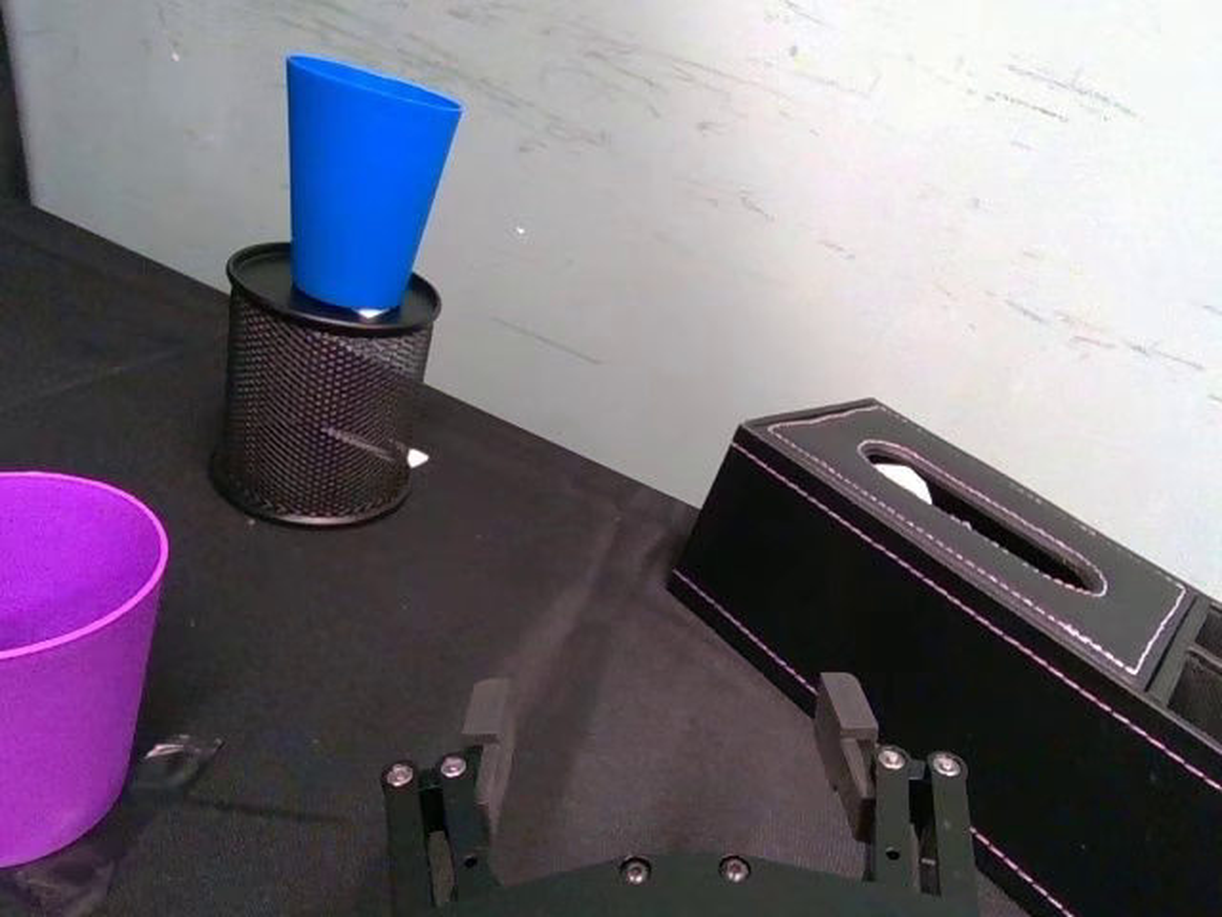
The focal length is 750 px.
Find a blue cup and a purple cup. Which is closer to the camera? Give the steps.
Blue cup: at (371, 134), depth ≈ 25.7 cm
Purple cup: at (83, 545), depth ≈ 19.0 cm
Comparison: 19.0 < 25.7
Answer: purple cup
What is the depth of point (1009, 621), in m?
0.257
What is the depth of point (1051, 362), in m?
0.583
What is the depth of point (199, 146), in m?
0.785
